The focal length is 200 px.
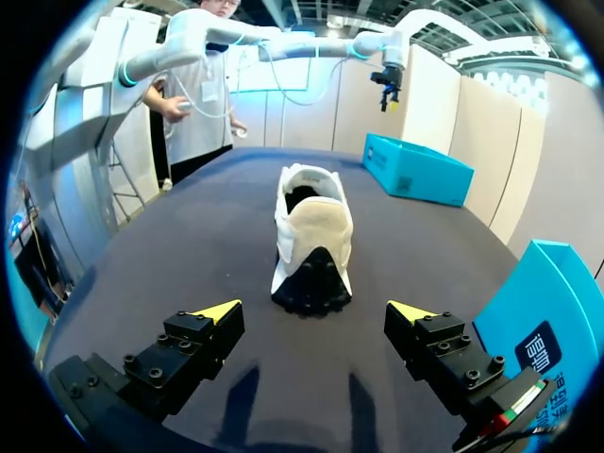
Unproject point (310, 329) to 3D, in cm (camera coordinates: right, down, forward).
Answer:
(-0.5, 10.2, 19.1)

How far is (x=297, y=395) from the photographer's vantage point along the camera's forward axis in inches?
5.08

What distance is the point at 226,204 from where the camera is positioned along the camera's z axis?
403 millimetres

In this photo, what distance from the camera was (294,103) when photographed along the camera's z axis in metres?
1.694

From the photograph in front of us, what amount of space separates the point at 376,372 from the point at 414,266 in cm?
18.8

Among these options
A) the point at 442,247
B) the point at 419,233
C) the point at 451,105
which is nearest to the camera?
the point at 442,247

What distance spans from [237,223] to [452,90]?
2.401 metres

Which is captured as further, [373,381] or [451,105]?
[451,105]

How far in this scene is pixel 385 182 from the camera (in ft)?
1.833

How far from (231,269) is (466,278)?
37.7cm

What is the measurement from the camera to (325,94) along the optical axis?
5.444ft

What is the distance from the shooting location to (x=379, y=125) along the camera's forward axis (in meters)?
1.617

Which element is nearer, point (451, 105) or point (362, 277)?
point (362, 277)

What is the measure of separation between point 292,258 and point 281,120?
79.69 inches

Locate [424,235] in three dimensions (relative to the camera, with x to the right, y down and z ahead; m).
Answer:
(0.226, 0.007, 0.368)

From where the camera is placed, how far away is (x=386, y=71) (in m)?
0.516

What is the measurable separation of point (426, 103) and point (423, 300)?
1963 millimetres

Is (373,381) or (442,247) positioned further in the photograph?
(442,247)

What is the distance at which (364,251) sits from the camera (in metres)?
0.310

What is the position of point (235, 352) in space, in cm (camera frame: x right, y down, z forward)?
(-7.7, 11.7, 15.7)

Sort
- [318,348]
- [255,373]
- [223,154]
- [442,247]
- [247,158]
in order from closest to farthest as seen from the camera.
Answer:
[255,373], [318,348], [442,247], [247,158], [223,154]

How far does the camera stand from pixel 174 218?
33.7 cm

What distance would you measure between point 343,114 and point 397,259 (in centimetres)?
189.7
